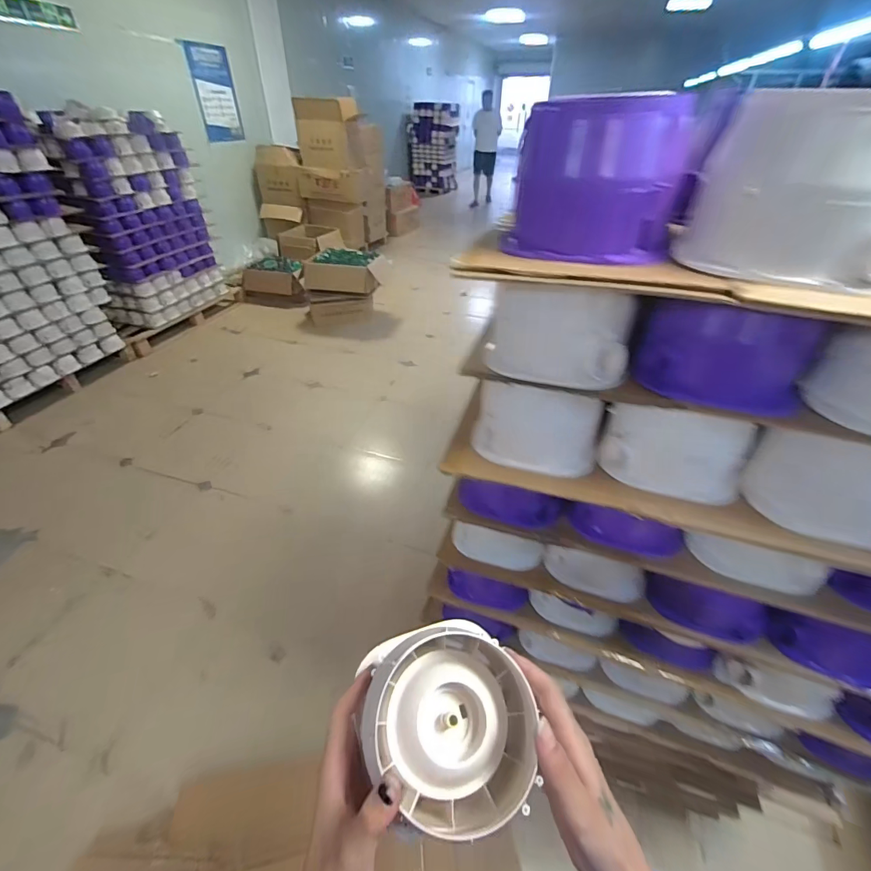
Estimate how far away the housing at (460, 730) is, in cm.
33.2
